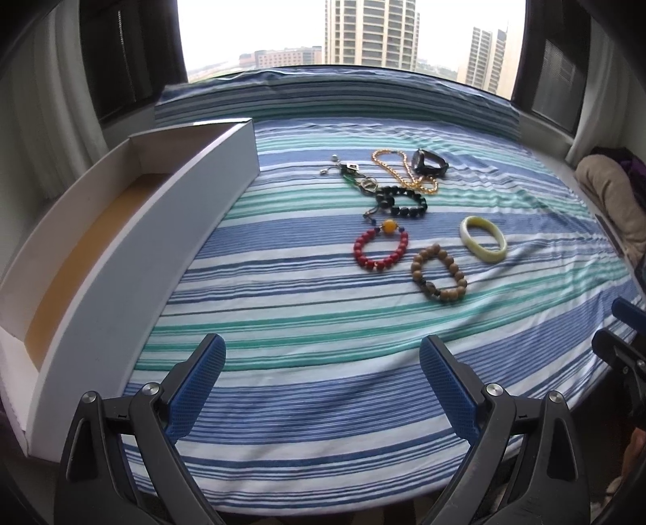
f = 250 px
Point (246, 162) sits 13 inches from the camera.
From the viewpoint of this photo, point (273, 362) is 8 inches away.
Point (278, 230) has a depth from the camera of 12 inches.
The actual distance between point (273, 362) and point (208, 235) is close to 7 inches.
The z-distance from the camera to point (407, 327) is 9 inches.
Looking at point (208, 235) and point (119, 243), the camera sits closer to point (119, 243).
